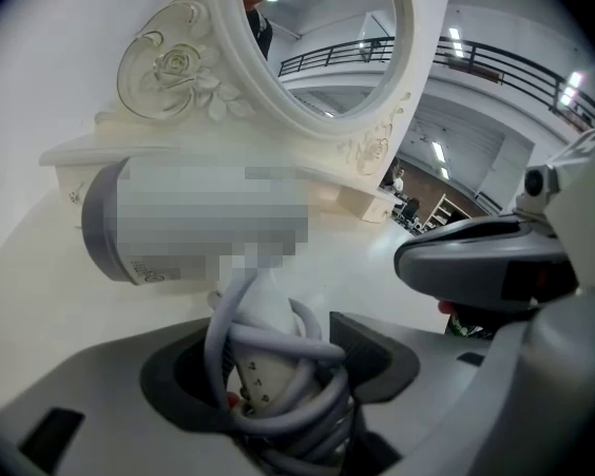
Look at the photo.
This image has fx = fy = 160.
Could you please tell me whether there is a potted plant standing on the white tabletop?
No, there is no potted plant standing on the white tabletop.
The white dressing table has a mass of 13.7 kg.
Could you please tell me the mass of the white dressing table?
The white dressing table has a mass of 13.7 kg.
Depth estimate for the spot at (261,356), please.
5.9 centimetres
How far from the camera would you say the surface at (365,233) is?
36.3 centimetres
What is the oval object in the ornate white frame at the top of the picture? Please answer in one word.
Mirror
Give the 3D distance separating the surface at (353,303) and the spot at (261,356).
15.3 centimetres
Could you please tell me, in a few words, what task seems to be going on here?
Handling a corded hair dryer
